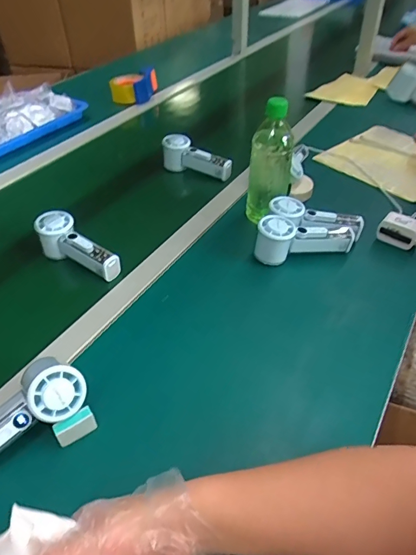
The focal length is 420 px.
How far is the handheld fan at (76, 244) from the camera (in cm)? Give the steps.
Edges: (37, 217), (111, 281)
Actual size ≈ 15.1 cm
Size in the image = √((111 - 37)² + (281 - 217)²) = 98 px
Distance = focal length · actual size / size in the image = 420 · 15.1 / 98 = 64.7 cm
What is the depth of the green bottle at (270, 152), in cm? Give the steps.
Edges: (271, 97), (258, 223)
Actual size ≈ 20.8 cm
Size in the image = √((271 - 258)² + (223 - 97)²) = 127 px
Distance = focal length · actual size / size in the image = 420 · 20.8 / 127 = 68.8 cm
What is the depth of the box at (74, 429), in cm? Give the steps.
Edges: (55, 438), (94, 416)
Actual size ≈ 4.7 cm
Size in the image = √((94 - 55)² + (438 - 416)²) = 45 px
Distance = focal length · actual size / size in the image = 420 · 4.7 / 45 = 43.9 cm
